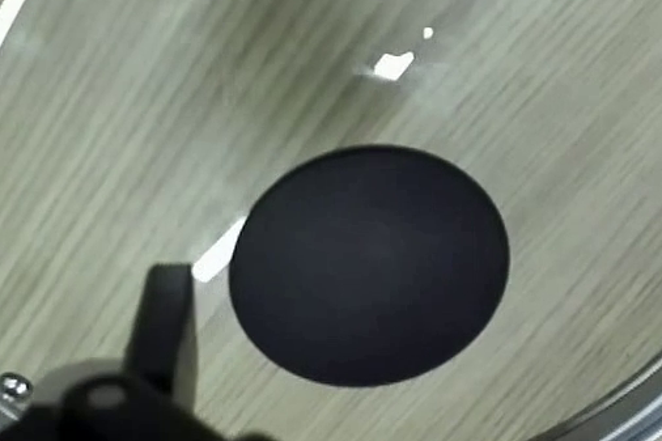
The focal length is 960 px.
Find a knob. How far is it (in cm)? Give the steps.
Pixel: (368, 264)
Edges: (242, 329), (494, 203)
Apparent size = √((494 - 242)² + (329 - 203)²) = 282 px
Actual size ≈ 5.7 cm
Depth = focal length · actual size / apparent size = 960 · 5.7 / 282 = 19.4 cm
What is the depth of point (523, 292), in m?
0.289
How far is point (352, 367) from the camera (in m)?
0.203
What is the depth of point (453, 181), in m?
0.185
